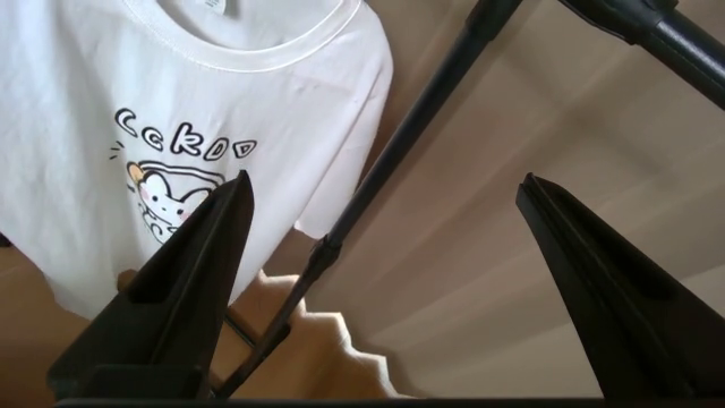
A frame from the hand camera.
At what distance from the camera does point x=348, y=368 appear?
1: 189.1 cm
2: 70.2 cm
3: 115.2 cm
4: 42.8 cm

3

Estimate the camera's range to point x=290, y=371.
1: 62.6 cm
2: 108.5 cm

2

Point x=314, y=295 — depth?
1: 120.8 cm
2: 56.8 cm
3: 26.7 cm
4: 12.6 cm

1

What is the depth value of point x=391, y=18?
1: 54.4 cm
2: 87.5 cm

1

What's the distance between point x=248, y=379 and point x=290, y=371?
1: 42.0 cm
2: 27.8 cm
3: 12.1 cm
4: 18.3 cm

3

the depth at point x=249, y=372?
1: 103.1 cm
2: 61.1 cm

1

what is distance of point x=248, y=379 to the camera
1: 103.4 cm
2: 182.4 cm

1

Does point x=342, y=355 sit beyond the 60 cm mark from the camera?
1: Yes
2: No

1

